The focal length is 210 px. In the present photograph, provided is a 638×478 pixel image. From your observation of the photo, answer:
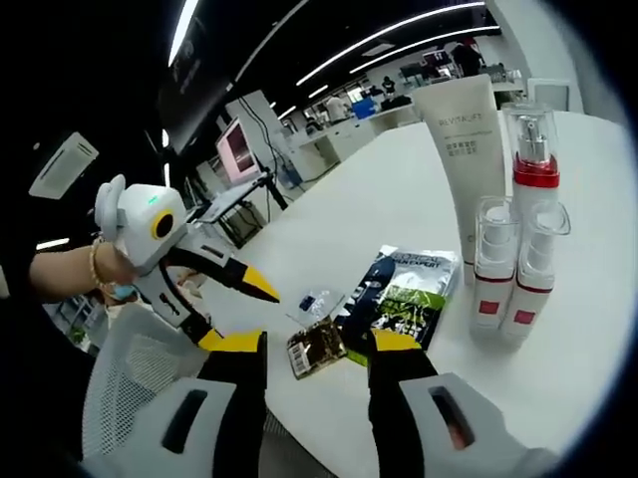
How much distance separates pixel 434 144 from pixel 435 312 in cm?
56.8

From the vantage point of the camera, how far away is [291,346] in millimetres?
235

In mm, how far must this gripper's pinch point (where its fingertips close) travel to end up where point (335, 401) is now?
99

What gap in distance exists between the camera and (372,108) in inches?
89.76

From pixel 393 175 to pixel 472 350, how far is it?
0.45 meters

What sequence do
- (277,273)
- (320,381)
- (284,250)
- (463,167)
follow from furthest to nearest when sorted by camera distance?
(284,250), (277,273), (320,381), (463,167)

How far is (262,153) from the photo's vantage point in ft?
12.90

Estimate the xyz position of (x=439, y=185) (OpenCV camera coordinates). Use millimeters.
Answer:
(237, -104, 350)

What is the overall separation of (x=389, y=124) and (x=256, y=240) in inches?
101.86

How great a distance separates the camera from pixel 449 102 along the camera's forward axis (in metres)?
0.10

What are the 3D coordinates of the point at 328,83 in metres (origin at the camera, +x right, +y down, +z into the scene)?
(0.317, -4.114, 4.428)

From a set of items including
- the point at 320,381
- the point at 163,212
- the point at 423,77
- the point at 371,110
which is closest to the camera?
the point at 163,212

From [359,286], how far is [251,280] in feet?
0.44

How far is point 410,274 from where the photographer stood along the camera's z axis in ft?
0.75

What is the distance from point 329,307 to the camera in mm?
260

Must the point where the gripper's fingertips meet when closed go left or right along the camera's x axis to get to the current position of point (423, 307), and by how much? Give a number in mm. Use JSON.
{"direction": "right", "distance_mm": 97}

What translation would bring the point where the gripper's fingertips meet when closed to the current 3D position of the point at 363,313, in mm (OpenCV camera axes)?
(41, 27, 95)

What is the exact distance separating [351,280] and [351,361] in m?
0.12

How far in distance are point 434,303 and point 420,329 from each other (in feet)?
0.10

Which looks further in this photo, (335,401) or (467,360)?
(335,401)

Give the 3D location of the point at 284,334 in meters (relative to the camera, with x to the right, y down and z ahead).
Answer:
(-0.042, 0.126, 0.258)

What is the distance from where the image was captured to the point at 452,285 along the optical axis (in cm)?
18.5

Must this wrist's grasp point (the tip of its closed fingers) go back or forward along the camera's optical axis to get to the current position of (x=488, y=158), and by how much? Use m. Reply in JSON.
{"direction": "back", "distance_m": 0.029}

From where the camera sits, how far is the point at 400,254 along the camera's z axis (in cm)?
26.8

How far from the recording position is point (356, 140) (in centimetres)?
257.2

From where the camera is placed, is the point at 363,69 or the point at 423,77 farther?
the point at 363,69

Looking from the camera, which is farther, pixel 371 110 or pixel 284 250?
pixel 371 110
